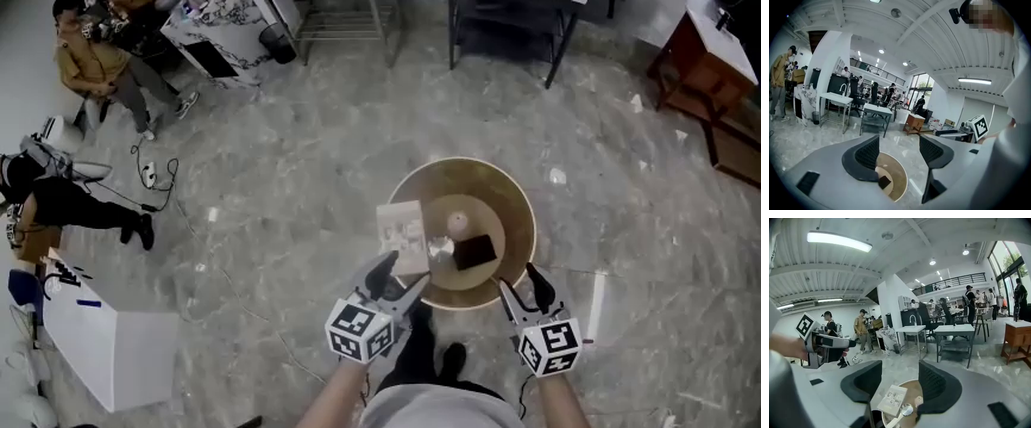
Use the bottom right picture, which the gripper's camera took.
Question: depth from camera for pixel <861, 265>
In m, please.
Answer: 1.80 meters

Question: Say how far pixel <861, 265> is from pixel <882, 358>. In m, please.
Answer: 3.03 meters

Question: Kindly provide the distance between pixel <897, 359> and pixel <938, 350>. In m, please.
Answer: 1.15 meters

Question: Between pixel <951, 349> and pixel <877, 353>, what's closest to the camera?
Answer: pixel <951, 349>

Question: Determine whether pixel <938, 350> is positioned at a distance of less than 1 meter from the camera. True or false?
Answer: false

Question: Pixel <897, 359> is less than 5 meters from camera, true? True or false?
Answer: true

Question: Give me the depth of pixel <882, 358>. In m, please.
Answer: 2.09 meters

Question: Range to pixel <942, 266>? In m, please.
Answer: 5.40 meters

